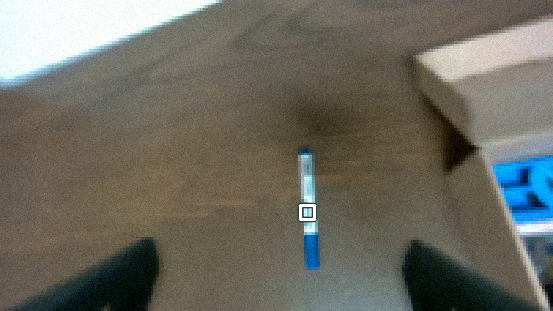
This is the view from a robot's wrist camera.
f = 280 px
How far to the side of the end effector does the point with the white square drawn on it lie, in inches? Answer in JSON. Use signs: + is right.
{"right_in": 1.3}
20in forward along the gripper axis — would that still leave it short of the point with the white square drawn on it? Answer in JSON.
{"estimate": false}
